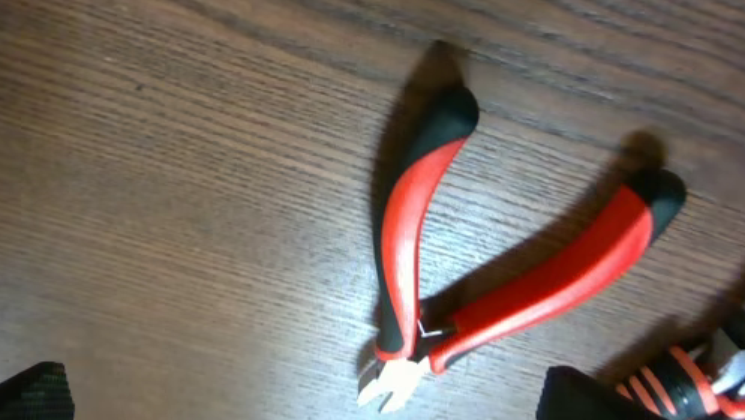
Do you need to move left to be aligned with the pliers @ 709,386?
No
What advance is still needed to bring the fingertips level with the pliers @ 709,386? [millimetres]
36
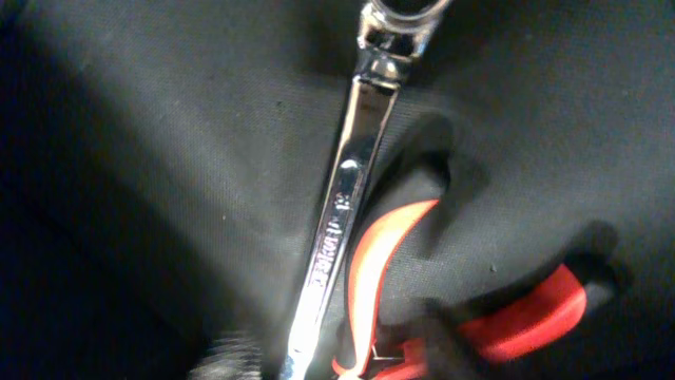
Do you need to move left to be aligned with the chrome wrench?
No
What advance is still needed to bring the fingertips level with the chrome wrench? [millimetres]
13
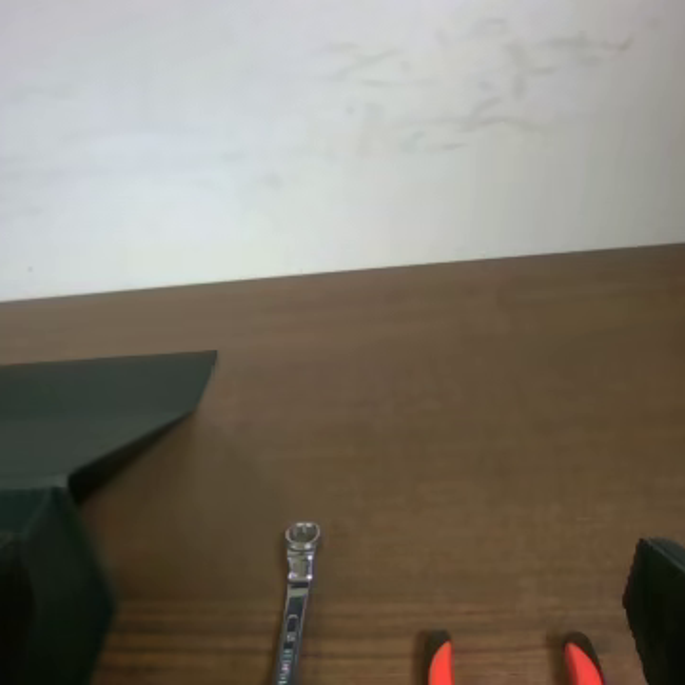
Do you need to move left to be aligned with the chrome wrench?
Yes
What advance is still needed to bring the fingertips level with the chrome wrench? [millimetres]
179
